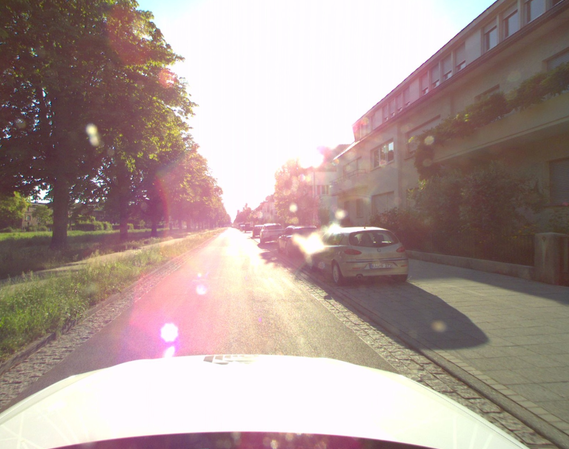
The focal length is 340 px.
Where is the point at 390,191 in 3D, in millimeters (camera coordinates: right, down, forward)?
(6168, -1970, 22098)

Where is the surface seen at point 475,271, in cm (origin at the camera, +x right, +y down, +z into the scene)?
(492, 124, 1005)

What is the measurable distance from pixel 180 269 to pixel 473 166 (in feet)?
40.3

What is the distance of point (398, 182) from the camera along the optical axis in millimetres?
20664

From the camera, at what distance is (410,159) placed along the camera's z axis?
1977cm

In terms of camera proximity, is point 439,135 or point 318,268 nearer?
point 318,268

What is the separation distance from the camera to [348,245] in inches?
335

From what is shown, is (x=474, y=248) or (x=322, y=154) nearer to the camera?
(x=474, y=248)

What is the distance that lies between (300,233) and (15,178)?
11964mm

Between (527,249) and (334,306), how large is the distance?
5620 millimetres

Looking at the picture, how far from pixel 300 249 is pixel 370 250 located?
7.58 meters

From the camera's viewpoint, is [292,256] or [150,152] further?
[292,256]

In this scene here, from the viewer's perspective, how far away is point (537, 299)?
6.84 metres

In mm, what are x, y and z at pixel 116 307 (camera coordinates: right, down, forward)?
(-3229, 1576, 6078)

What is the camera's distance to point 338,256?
28.7ft

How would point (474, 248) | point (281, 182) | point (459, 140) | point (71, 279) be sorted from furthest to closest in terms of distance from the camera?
point (281, 182) → point (459, 140) → point (474, 248) → point (71, 279)

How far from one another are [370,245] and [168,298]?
4547mm

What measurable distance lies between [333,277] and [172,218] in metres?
44.4

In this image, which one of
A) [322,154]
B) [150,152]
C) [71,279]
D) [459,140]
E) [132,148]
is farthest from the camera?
[322,154]

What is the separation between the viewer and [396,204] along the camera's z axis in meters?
21.0

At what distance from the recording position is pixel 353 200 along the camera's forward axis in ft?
92.8

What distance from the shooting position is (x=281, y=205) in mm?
40983

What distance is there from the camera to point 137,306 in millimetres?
6029
